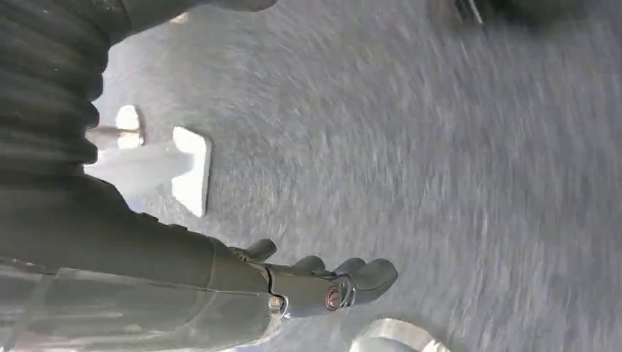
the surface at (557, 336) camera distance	447 mm
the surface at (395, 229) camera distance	613 mm
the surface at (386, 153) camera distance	607 mm
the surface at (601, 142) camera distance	389 mm
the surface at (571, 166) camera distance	414 mm
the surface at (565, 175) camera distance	419 mm
